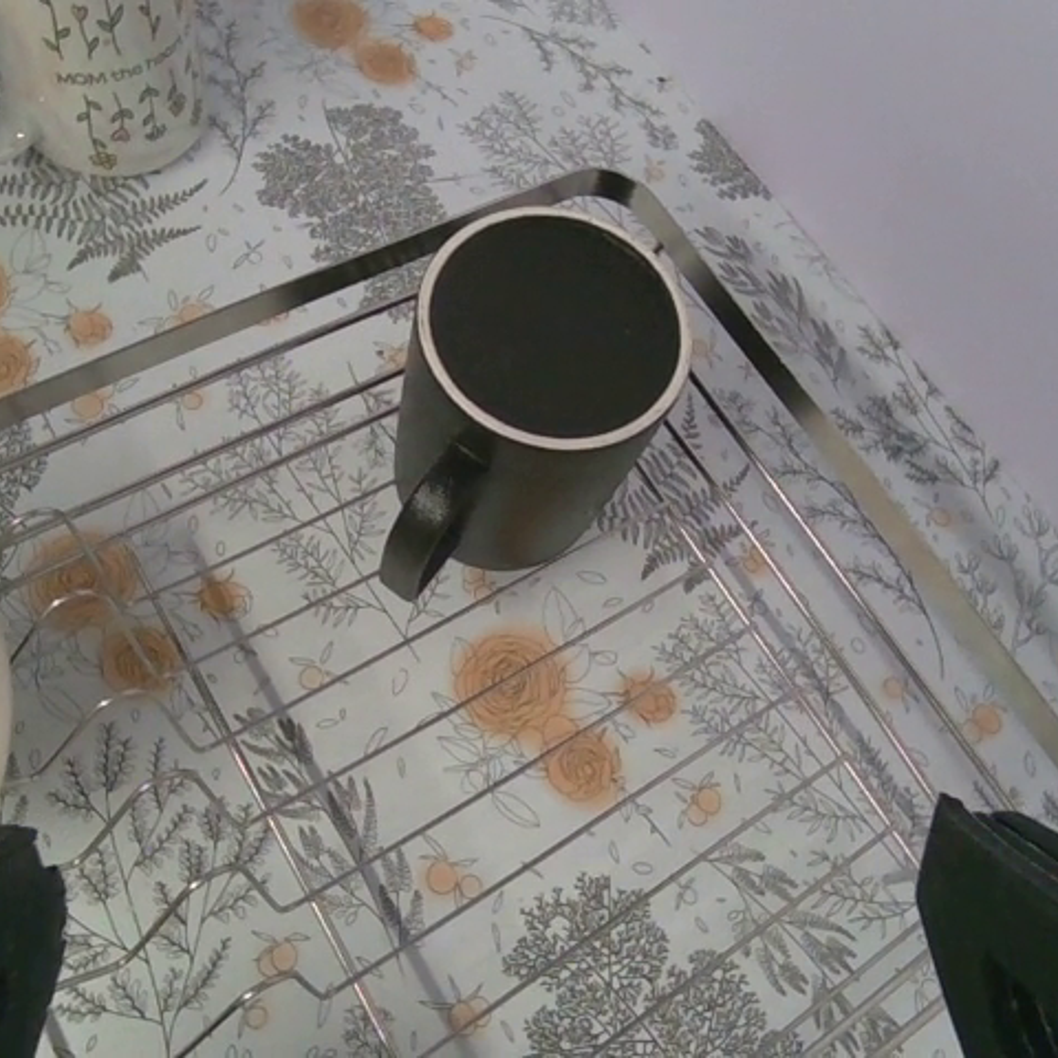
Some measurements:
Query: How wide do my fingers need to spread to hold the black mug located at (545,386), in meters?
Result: 0.077 m
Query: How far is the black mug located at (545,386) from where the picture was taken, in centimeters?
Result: 26.9 cm
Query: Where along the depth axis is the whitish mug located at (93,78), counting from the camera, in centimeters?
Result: 38.3 cm
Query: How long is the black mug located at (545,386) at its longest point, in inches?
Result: 5.0 in
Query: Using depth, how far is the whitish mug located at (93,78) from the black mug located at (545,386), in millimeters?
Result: 255 mm
